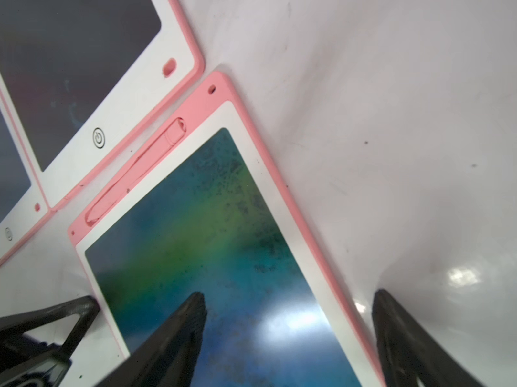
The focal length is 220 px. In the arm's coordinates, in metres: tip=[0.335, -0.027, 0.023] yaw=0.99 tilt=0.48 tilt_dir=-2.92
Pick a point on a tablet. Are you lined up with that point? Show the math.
Tablet: at (193, 222)
Going straight down, the gripper lands at: (298, 293)
Gap right in the picture ≈ -0.064 m
Gap up in the picture ≈ 0.026 m
Picture right, in the arm's axes = (cos(yaw), sin(yaw)) = (cos(0.99), sin(0.99)) = (0.549, 0.836)
Picture up, in the arm's axes = (-sin(yaw), cos(yaw)) = (-0.836, 0.549)
Move = gap right × picture right + gap up × picture up = -0.064 × (0.549, 0.836) + 0.026 × (-0.836, 0.549) = (-0.057, -0.039) m
New position = tip + move = (0.335, -0.027) + (-0.057, -0.039) = (0.278, -0.066) m
Length of the move = √((-0.057)² + (-0.039)²) = 0.069 m
Lined up (within 0.02 m)? 0.069 ≥ 0.02, so no
